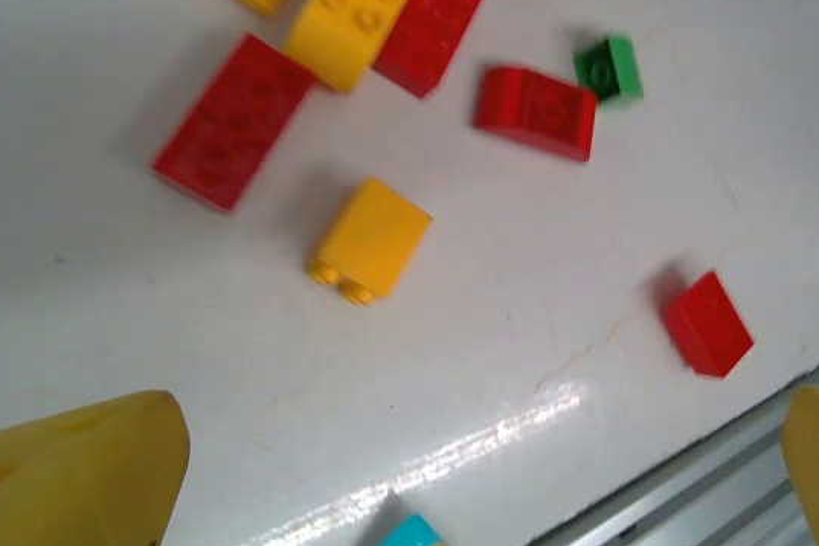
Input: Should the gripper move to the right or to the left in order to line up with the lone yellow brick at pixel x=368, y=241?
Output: Left
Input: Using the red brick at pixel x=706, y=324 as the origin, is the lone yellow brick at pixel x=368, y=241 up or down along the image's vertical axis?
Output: Up
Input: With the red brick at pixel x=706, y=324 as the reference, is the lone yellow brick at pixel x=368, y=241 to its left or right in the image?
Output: Left
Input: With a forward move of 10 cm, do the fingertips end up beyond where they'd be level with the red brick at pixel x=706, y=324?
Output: No
